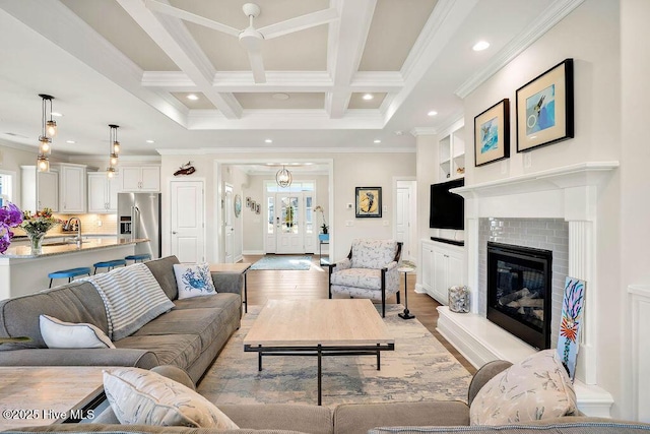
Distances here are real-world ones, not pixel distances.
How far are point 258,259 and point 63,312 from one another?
742cm

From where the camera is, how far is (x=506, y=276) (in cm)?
290

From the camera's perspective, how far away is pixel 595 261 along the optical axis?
1.88 metres

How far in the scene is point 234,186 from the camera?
869 cm

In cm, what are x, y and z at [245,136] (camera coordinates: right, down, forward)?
(-137, -138, 557)

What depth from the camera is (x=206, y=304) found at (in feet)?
9.77

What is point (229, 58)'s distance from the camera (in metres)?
3.37

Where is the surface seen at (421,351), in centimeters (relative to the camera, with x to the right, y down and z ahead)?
(90, 124, 300)

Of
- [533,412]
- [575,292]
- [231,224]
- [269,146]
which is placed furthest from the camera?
[231,224]

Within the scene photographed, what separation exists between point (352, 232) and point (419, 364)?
3917 mm

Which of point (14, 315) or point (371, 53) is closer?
point (14, 315)

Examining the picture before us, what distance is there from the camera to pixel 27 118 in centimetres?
454

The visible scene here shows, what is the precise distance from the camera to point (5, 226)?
1297 millimetres

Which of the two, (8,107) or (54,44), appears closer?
(54,44)

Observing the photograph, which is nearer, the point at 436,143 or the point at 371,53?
the point at 371,53

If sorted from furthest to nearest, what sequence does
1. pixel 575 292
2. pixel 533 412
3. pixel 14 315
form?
pixel 575 292 → pixel 14 315 → pixel 533 412

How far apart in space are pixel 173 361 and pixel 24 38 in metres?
2.66

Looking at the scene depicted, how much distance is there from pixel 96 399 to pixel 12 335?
764 mm

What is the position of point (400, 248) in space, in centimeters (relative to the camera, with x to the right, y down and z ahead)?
(106, 44, 453)

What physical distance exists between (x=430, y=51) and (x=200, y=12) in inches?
78.0

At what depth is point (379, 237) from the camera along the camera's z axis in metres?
6.53

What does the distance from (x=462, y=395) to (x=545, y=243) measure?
1.26 meters

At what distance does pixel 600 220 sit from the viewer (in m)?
1.85
